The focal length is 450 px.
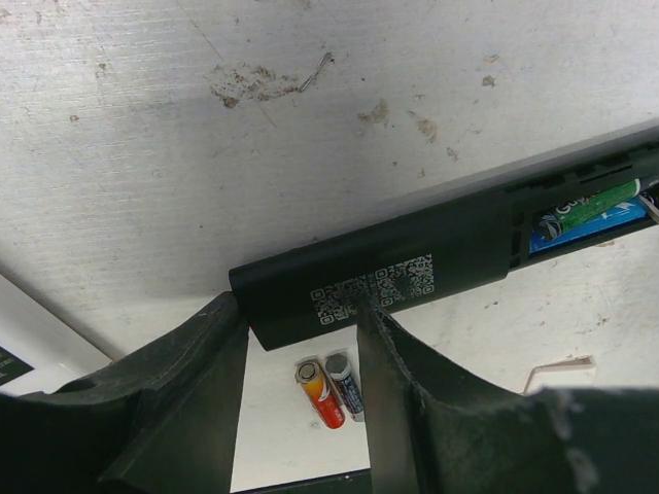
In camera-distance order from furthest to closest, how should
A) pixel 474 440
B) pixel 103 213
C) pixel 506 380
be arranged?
pixel 506 380
pixel 103 213
pixel 474 440

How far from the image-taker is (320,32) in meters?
0.11

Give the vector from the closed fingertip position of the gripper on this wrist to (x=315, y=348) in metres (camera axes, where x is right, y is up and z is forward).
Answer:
(0.004, -0.023, 0.034)

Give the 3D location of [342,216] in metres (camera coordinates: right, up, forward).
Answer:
(0.004, 0.010, 0.144)

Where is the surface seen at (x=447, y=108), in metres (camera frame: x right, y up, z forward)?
(0.033, 0.039, 0.128)

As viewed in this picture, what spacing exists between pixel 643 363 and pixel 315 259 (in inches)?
8.47

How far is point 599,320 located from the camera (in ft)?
0.69

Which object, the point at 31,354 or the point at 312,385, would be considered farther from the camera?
the point at 312,385

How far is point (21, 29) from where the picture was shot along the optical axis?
96 mm

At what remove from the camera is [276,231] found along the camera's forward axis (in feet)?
0.47

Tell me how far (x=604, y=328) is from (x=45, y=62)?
24.4 cm

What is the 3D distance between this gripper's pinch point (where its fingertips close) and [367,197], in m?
0.04

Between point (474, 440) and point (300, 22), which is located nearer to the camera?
point (474, 440)

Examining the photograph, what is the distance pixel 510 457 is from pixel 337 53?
10.2 cm

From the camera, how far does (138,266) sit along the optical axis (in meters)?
0.14

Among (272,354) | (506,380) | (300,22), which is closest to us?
(300,22)

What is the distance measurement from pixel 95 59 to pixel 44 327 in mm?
84

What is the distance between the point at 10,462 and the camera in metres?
0.04

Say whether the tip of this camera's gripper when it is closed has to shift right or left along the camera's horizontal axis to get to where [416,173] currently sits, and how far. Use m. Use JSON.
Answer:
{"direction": "right", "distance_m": 0.037}

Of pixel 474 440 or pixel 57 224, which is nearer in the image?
pixel 474 440

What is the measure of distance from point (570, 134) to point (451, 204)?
44mm

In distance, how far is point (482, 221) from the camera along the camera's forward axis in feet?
0.45

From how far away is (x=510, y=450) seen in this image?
1.44 inches

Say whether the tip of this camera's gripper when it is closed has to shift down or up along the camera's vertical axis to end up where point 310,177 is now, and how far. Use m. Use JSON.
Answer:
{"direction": "up", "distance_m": 0.039}

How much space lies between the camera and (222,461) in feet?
0.35

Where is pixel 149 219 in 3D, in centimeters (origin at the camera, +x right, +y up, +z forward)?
(-5.4, 0.8, 13.1)
